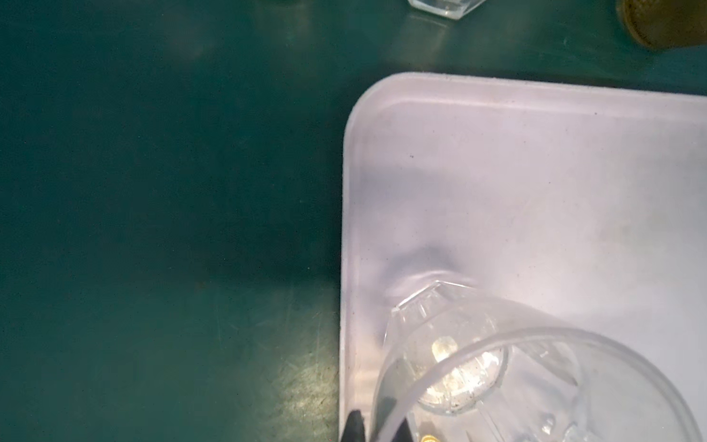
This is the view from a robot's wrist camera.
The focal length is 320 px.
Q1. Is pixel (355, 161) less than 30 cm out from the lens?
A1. yes

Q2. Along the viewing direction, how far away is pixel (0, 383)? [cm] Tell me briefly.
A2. 16.6 cm.

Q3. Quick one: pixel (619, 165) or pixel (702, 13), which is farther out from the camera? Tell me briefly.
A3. The farther one is pixel (619, 165).

